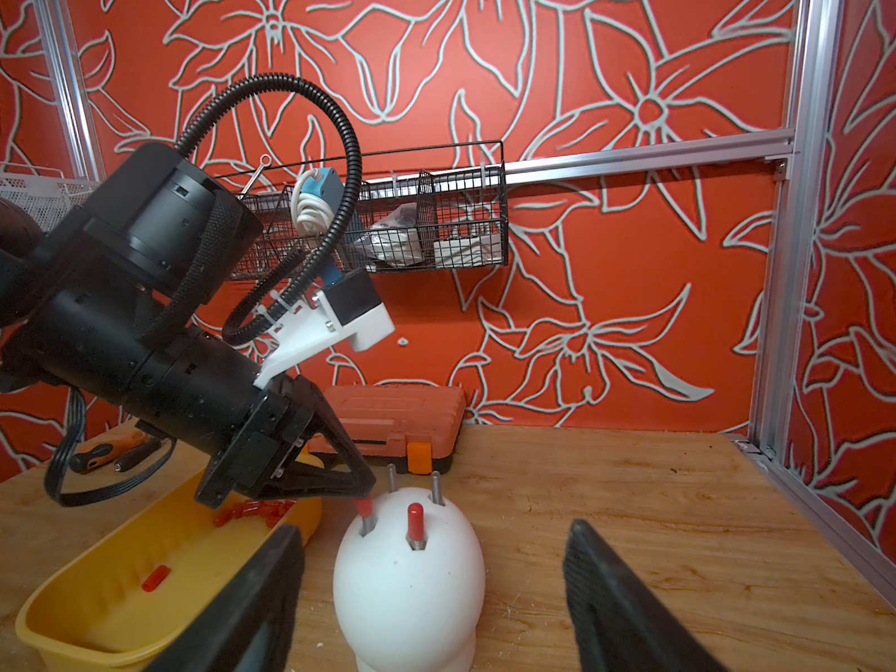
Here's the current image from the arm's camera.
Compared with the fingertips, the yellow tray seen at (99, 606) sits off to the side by 312 mm to the left.
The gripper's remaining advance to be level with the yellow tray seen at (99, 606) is 139 mm.
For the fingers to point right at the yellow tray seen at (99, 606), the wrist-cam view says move down.
